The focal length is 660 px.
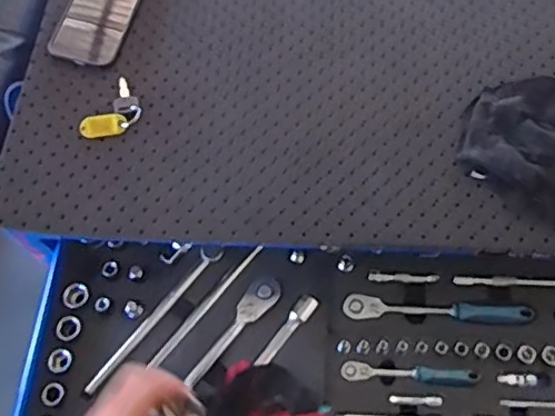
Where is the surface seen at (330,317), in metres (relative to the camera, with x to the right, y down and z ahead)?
(0.055, 0.112, 0.687)

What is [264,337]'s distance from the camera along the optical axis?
2.260 ft

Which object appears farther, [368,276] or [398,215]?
[368,276]

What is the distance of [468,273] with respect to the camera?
70.0cm

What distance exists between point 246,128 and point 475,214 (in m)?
0.249

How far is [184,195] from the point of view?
66.5 cm

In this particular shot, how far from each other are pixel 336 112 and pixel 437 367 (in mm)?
277

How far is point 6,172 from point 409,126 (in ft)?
1.360

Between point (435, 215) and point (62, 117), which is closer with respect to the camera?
point (435, 215)

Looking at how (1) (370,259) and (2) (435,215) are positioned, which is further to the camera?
(1) (370,259)

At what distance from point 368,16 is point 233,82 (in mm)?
177

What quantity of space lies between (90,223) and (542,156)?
1.461 feet

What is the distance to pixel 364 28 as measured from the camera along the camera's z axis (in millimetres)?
736

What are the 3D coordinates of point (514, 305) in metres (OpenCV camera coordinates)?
(0.244, 0.099, 0.679)

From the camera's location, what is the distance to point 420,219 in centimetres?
63.5

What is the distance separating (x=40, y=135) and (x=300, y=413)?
39.0 centimetres

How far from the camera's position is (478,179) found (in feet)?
2.108

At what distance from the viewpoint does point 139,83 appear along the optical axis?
2.370ft

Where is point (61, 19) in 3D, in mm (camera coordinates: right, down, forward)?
(-245, -215, 746)

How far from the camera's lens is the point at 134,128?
69.8cm

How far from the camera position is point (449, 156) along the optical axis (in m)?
0.657
